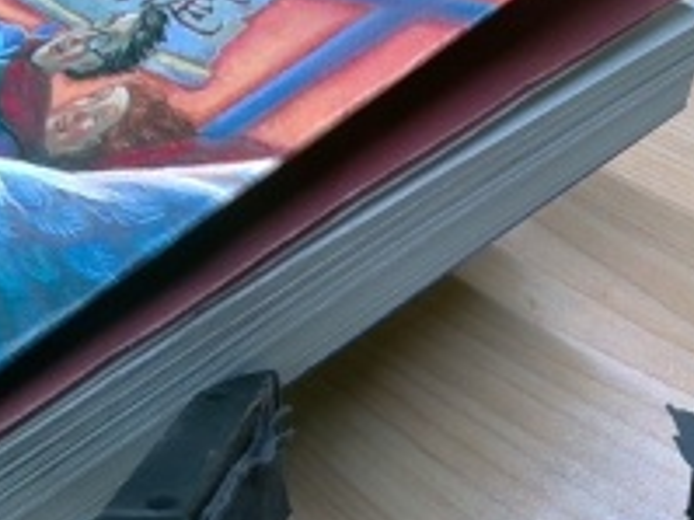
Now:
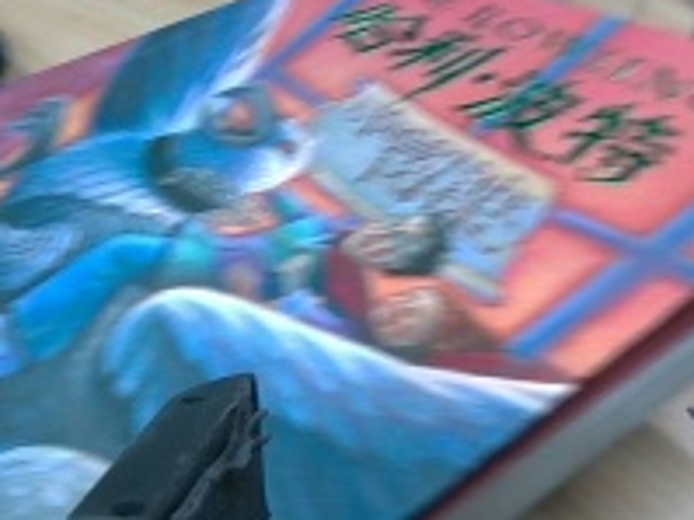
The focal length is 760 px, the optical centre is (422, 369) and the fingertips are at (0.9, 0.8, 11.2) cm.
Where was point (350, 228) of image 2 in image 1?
[45, 37]
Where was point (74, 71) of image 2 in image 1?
out of view
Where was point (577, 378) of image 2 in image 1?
[283, 151]
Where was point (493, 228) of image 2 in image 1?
[220, 9]
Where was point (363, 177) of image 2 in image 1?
out of view
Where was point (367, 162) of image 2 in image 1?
out of view
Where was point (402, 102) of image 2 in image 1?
out of view
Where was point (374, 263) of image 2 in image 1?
[64, 69]
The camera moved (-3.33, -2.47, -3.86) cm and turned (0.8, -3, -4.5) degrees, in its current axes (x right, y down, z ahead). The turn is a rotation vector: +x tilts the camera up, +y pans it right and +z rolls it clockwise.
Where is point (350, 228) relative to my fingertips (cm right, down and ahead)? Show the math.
In image 1: (45, 37)
Lens distortion: small
Corrected for the turn = (45, 37) rotated by (-0.8, 3, 4.5) degrees = (121, 31)
Shift in x = 121 − 350 = -229 px
Pixels from centre = 121 − 422 = -301 px
Depth = (focal length × move right − pixels from centre × move ahead) ÷ shift = (760 × (-3.33) − (-301) × (-3.86)) ÷ (-229) = (-2530.8 − 1161.86) ÷ (-229) = -3692.66 ÷ (-229) = 16.1 cm
Right of the camera = (x − centre x) × depth ÷ focal length = (350 − 422) × 16.1 ÷ 760 = -1.5 cm
Down from the camera = (y − centre y) × depth ÷ focal length = (228 − 369) × 16.1 ÷ 760 = -3.0 cm
From the fingertips = (right, down, depth) − fingertips = (-1.5, -3.0, 16.1) − (0.9, 0.8, 11.2) = (-2.4, -3.8, 4.9) cm
Would closing now pinch that exact spot? no
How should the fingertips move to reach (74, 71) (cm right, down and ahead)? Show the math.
In image 1: out of view, so can't triangulate
Estimated depth ≈ 20.2 cm
Right of the camera = (x − centre x) × depth ÷ focal length = (74 − 422) × 20.2 ÷ 760 = -9.2 cm
Down from the camera = (y − centre y) × depth ÷ focal length = (71 − 369) × 20.2 ÷ 760 = -7.9 cm
From the fingertips = (right, down, depth) − fingertips = (-9.2, -7.9, 20.2) − (0.9, 0.8, 11.2) = (-10.1, -8.7, 9.0) cm
Would closing now pinch that exact spot? no
